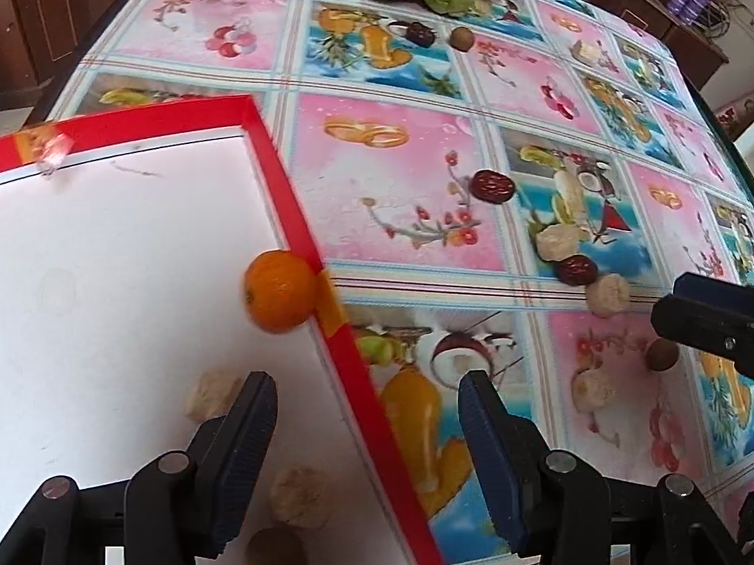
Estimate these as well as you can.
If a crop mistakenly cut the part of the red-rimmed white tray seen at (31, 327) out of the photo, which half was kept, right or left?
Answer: right
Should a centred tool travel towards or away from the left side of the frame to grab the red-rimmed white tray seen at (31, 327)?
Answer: towards
